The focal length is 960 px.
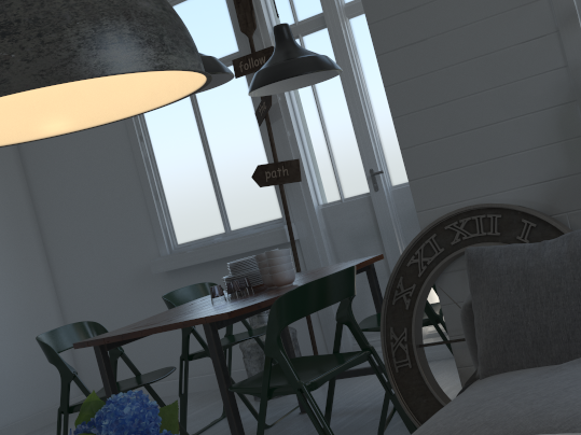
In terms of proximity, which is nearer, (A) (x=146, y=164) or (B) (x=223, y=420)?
(B) (x=223, y=420)

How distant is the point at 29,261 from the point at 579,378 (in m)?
6.98

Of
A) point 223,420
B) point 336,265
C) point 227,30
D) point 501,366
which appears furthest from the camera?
point 227,30

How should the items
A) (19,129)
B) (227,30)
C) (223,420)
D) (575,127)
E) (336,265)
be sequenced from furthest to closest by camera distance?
(227,30), (223,420), (336,265), (575,127), (19,129)

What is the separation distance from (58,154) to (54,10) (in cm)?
768

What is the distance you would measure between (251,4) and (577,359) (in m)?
4.92

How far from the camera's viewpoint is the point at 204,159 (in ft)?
26.7

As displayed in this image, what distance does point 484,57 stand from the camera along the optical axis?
406 cm

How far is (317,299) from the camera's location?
14.0ft

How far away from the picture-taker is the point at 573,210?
394 cm

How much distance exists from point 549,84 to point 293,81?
9.78 feet

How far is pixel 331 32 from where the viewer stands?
716 cm

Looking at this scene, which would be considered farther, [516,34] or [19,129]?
[516,34]

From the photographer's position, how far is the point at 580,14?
382 centimetres

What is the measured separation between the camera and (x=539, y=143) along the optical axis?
13.0 ft

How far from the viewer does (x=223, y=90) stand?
26.0ft

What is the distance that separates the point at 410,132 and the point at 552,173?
2.27ft

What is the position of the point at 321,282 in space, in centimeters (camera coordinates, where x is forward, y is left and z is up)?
(427, -14, -29)

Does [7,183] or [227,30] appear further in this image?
[7,183]

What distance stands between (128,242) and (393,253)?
2699mm

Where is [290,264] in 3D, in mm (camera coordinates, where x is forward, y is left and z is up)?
(5256, -2, -256)

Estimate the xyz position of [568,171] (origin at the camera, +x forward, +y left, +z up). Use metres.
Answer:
(3.92, -1.16, 0.19)

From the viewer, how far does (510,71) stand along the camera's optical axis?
4.00m
